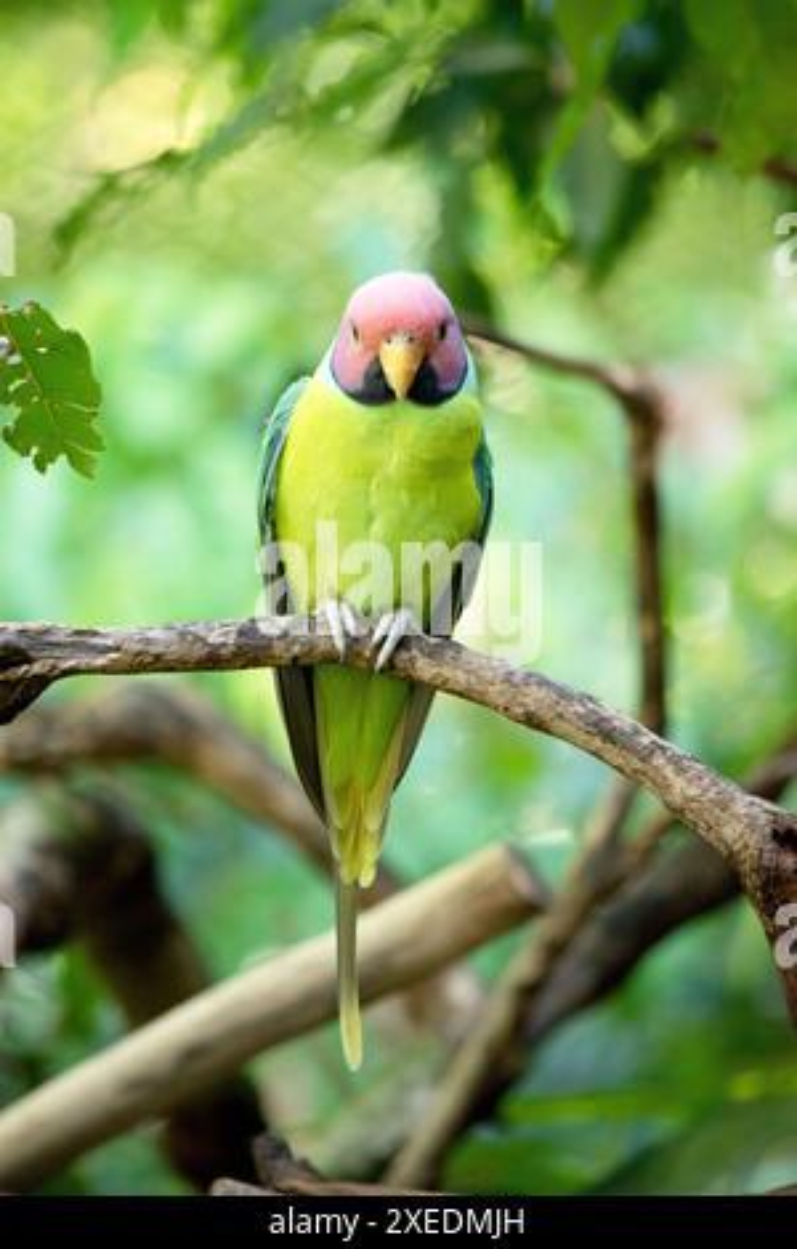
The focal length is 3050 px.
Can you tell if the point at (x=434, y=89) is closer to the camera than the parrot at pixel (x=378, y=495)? No.
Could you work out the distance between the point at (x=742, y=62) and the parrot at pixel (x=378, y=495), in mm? 195mm.
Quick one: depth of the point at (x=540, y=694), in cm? 95.0cm.
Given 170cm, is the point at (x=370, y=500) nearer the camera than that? Yes.
